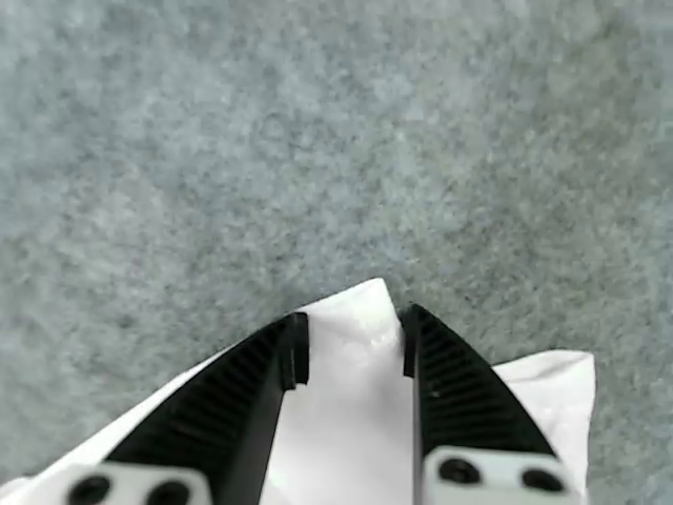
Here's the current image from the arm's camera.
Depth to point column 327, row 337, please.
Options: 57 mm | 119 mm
119 mm
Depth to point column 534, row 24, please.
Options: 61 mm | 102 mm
102 mm
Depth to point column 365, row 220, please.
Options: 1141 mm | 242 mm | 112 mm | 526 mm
112 mm
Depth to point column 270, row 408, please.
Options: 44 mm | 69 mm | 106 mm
106 mm
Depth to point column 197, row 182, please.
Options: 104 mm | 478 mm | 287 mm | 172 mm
104 mm
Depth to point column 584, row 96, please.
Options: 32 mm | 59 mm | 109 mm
109 mm
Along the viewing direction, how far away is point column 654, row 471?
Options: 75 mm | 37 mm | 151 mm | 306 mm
151 mm
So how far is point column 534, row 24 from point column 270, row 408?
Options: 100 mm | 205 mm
100 mm
